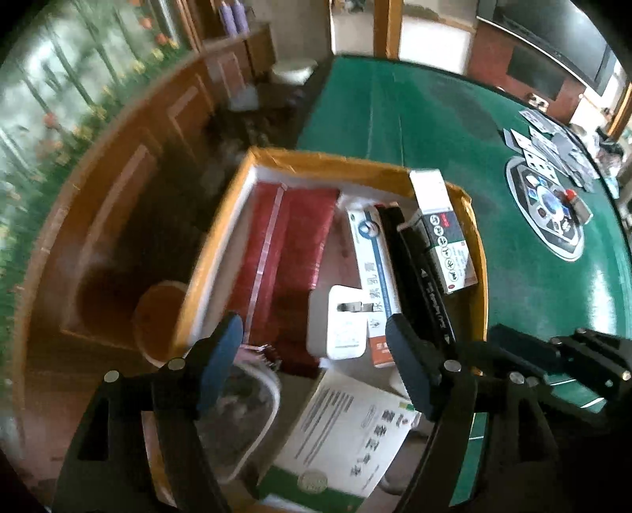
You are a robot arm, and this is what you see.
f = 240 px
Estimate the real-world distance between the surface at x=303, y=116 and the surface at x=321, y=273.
Approx. 271 mm
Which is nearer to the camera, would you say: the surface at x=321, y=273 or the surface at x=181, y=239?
The surface at x=321, y=273
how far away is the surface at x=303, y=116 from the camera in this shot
Approx. 336 mm
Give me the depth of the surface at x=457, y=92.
Approx. 388 mm
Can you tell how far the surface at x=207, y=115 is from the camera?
Approx. 1007 mm
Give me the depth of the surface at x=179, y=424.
Approx. 49 mm
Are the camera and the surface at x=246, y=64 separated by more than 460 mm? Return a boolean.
True
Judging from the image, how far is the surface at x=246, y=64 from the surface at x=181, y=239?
Approx. 1044 mm
